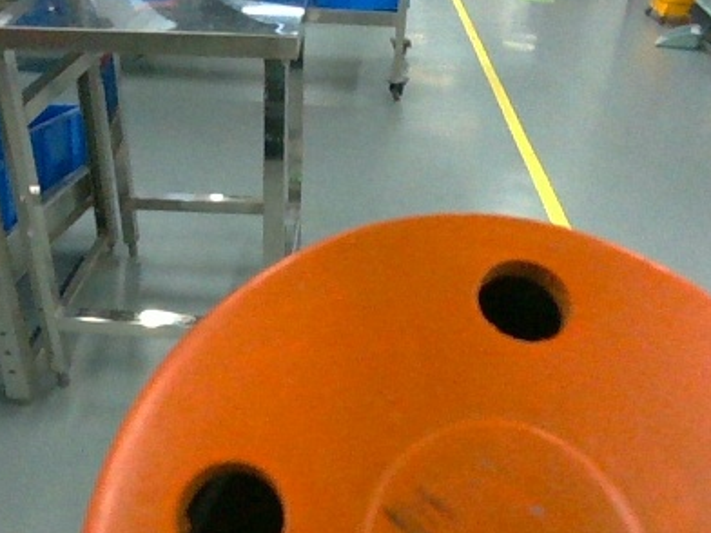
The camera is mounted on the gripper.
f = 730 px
The straight-line distance between the orange cap near (479, 481) and the point at (291, 15) is 134.3 centimetres.
Going straight from the point at (673, 294) to the point at (398, 479) covers 3.7 centimetres.
Comparing the point at (283, 472) with the point at (40, 251), the object at greater depth is the point at (40, 251).
From the lens, the orange cap near (479, 481) is about 7.0 centimetres away.
The estimated depth of the point at (291, 15) from the camera is 131.8 centimetres.
